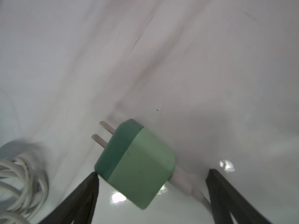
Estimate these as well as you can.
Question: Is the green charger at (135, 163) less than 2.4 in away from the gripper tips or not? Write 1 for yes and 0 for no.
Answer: 1

